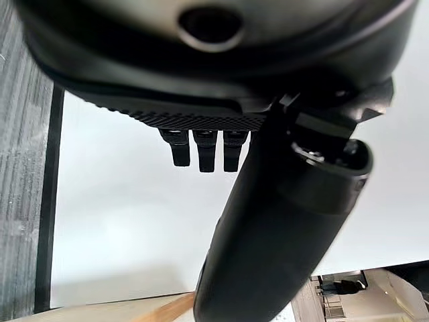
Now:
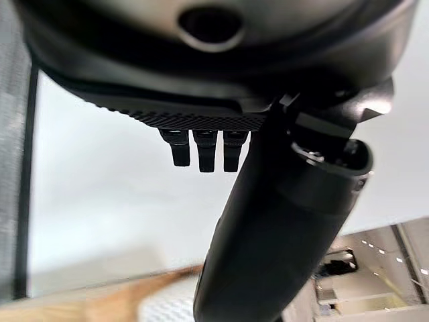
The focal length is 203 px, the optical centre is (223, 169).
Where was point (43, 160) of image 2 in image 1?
[65, 169]
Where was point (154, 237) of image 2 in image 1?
[172, 254]
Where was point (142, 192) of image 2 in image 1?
[161, 207]
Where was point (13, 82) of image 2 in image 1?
[40, 93]
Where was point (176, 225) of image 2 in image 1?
[195, 243]
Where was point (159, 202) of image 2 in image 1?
[178, 219]
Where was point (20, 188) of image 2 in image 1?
[42, 196]
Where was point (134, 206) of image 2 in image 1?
[153, 221]
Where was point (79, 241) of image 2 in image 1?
[96, 252]
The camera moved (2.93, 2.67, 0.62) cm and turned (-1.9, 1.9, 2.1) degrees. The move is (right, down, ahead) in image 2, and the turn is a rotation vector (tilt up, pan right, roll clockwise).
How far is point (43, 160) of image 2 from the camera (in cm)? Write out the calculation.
In image 1: (65, 169)
Lens distortion: small
Without the rotation = (65, 169) rotated by (1.9, -1.9, -2.1) degrees = (54, 168)
Shift in x = 54 − 43 = 11 px
Pixels from centre = 54 − 223 = -169 px
Depth = (focal length × move right − pixels from centre × move ahead) ÷ shift = (203 × 2.93 − (-169) × 0.62) ÷ 11 = (594.79 − (-104.78)) ÷ 11 = 699.57 ÷ 11 = 63.6 cm
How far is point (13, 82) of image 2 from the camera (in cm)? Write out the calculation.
In image 1: (40, 93)
Lens distortion: small
Without the rotation = (40, 93) rotated by (1.9, -1.9, -2.1) degrees = (22, 90)
Shift in x = 22 − 13 = 9 px, too small to triangulate
Depth by eye ≈ 61.7 cm
